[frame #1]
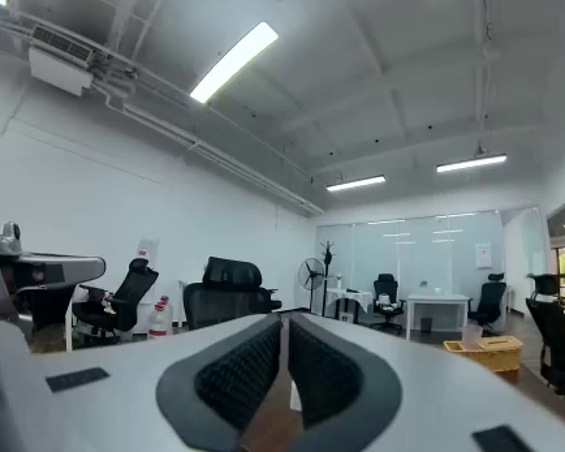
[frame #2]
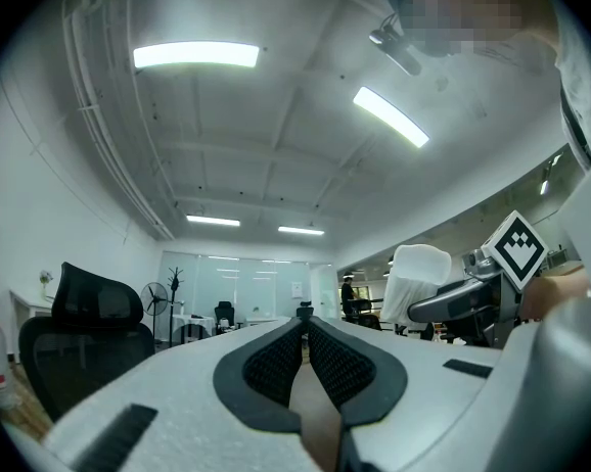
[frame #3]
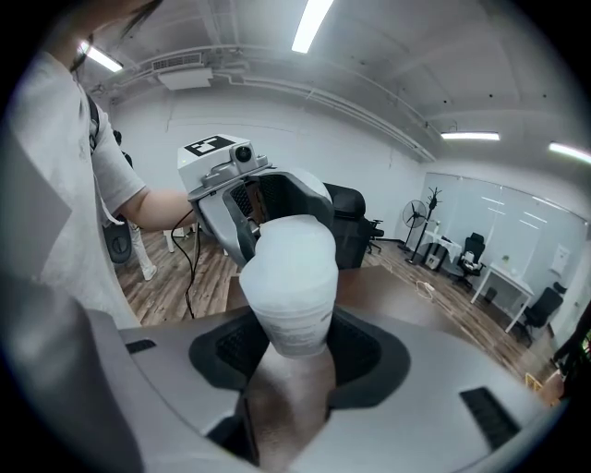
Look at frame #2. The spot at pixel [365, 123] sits 2.2 metres from the camera.
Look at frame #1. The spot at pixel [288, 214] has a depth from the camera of 4.8 metres.
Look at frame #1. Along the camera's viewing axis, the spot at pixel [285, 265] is 4.5 metres out.
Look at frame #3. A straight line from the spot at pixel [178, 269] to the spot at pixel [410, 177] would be 5.4 metres long.
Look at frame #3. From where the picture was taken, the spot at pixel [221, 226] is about 0.1 metres away.
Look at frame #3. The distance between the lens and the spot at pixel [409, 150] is 2.9 metres.
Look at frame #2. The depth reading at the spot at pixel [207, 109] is 1.9 metres.
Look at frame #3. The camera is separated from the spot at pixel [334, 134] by 2.4 metres.
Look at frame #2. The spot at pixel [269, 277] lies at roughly 4.2 metres from the camera.
